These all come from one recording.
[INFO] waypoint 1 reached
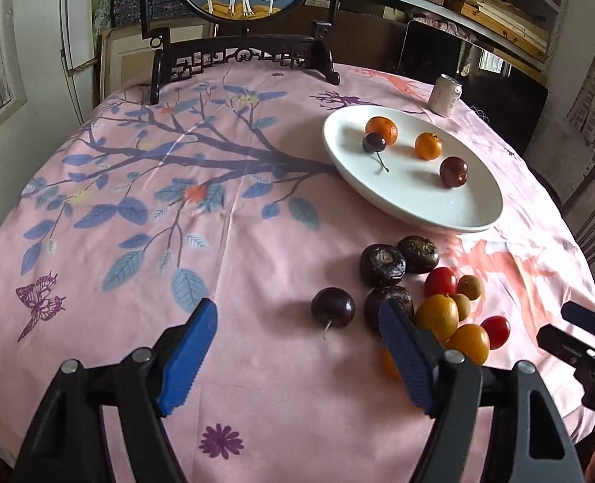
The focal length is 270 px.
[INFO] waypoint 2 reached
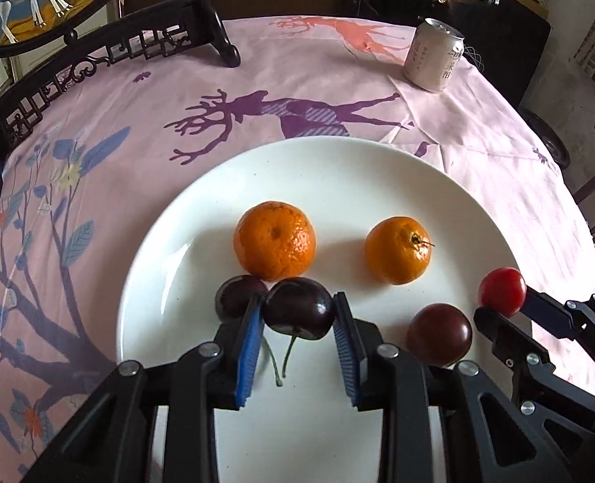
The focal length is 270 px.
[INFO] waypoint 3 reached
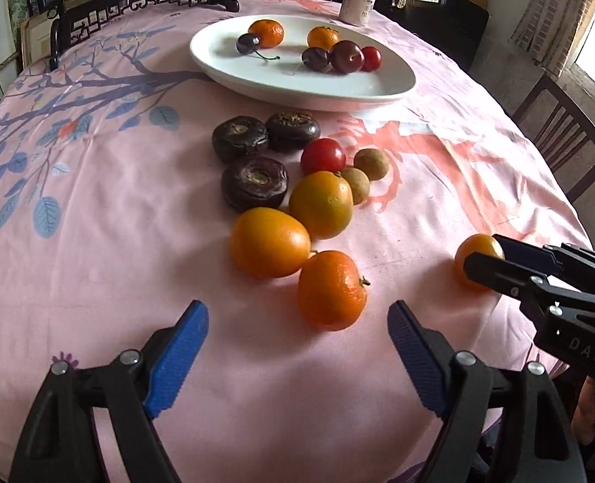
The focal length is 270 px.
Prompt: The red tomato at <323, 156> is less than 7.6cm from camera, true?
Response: Nope.

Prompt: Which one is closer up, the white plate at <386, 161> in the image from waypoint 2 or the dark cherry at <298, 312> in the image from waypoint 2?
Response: The dark cherry.

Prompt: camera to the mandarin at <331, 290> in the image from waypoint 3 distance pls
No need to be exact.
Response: 11cm.

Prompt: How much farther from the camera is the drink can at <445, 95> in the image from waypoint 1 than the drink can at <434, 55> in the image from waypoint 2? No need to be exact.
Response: 23cm.

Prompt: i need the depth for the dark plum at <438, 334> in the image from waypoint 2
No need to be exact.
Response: 12cm.

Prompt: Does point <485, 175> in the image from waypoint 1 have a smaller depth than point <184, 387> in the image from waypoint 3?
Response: Nope.

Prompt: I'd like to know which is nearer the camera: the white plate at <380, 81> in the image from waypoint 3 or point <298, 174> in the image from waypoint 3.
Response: Point <298, 174> in the image from waypoint 3.

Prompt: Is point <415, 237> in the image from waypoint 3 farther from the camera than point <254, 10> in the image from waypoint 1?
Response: Nope.

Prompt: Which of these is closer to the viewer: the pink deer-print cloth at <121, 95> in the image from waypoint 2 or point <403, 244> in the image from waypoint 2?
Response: Point <403, 244> in the image from waypoint 2.

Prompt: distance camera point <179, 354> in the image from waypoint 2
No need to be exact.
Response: 13cm.

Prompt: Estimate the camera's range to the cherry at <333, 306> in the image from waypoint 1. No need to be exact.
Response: 18cm.

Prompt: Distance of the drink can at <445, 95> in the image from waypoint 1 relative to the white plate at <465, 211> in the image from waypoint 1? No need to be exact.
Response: 35cm.

